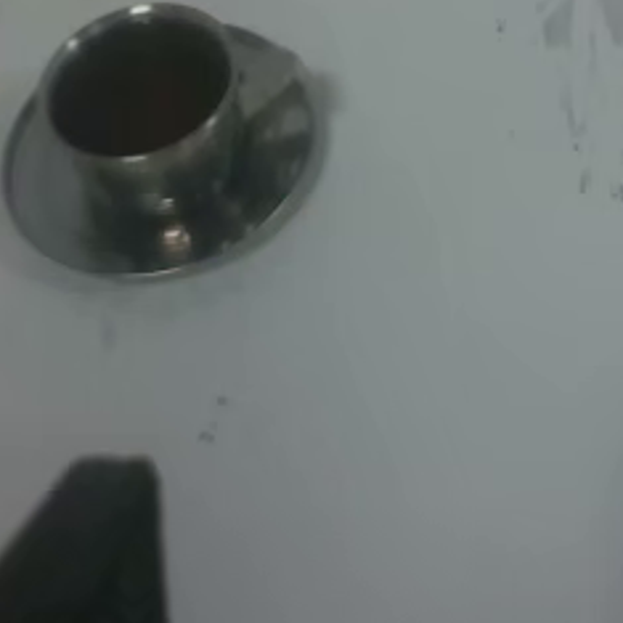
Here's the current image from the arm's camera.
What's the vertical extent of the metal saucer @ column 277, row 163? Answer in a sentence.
It stands 1.7 cm high.
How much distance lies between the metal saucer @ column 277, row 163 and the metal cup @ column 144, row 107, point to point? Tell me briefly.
Around 4.1 cm.
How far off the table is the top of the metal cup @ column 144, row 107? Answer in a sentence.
It reaches 4.2 cm.
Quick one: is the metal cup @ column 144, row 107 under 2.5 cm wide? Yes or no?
No.
